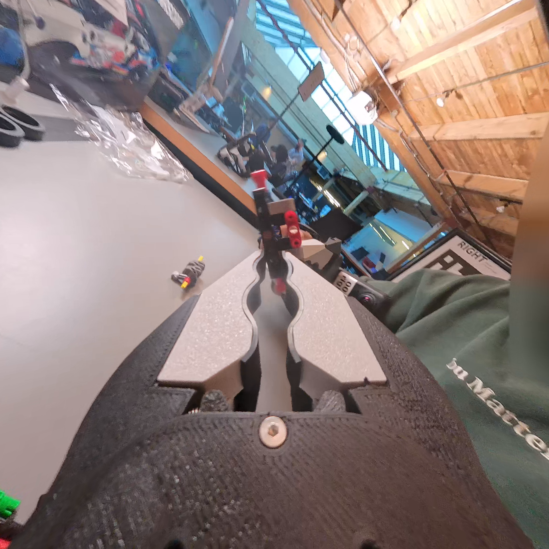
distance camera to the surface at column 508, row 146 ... 3.39 m
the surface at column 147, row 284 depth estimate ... 0.24 m
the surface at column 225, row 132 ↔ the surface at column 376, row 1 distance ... 3.62 m
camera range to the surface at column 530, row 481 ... 0.21 m
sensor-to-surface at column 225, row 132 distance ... 1.93 m
